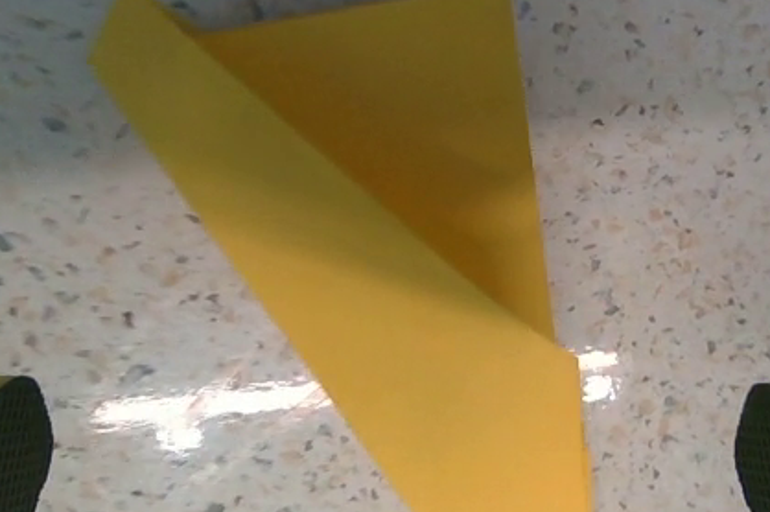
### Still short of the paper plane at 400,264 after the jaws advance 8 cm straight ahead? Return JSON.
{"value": false}

